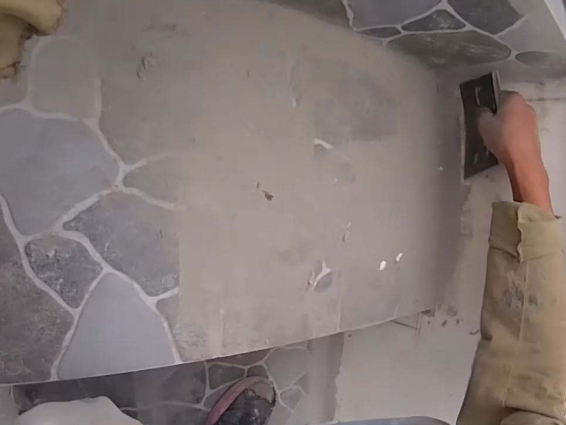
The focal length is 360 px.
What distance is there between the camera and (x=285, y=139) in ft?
1.116

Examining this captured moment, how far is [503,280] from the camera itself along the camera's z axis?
1.064 feet

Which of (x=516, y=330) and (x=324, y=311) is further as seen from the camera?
(x=324, y=311)

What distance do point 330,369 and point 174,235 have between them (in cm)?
54.6

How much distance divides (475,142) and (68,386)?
648mm

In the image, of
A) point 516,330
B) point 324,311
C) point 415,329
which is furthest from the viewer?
point 415,329

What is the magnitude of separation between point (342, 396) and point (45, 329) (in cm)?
60.6

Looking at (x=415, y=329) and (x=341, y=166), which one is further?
(x=415, y=329)

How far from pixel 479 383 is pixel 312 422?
1.555ft

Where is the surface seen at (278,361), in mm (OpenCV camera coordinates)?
(-5, 274, 635)

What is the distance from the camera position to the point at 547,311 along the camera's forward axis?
27.7cm

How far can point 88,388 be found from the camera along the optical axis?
16.70 inches

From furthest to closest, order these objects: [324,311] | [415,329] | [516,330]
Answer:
[415,329] > [324,311] > [516,330]

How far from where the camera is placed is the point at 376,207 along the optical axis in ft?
1.368

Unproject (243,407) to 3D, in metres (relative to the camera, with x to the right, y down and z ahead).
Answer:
(-0.062, 0.323, 0.541)

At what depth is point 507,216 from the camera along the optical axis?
0.328 meters

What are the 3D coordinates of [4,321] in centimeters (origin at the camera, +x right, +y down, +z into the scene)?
(-20.5, 7.3, 20.0)

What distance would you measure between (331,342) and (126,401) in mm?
412

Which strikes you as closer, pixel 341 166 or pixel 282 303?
pixel 282 303

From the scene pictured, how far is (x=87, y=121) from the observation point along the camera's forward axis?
0.778 feet

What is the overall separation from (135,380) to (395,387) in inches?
17.15

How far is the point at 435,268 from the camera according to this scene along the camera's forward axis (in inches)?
20.31

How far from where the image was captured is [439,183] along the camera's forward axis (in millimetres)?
501
